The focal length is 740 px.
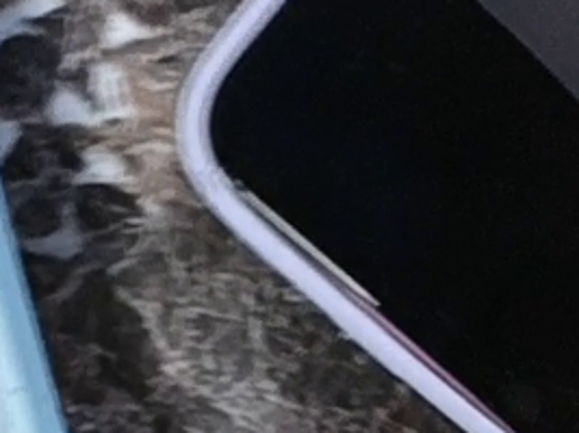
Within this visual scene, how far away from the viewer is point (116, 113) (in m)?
0.100

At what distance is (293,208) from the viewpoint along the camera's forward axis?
9.0 cm

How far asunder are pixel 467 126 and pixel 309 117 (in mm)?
20

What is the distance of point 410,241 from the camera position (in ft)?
0.296

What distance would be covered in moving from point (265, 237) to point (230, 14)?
0.034m

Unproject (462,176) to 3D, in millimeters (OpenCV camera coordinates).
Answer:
(22, -5, 91)

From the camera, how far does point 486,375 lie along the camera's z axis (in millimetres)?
88

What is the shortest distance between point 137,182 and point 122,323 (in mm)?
19

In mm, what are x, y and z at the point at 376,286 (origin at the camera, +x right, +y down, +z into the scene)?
(10, 8, 89)

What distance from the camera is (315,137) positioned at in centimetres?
9.1

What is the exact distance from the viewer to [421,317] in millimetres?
89

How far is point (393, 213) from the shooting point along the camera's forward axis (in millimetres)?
90

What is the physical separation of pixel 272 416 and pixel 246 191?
3.0 cm

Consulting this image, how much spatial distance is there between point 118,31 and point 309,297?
45 millimetres

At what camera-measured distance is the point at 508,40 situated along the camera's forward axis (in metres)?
0.092

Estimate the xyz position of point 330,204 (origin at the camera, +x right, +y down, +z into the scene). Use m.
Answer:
(0.005, -0.001, 0.090)

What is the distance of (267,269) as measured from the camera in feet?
0.322
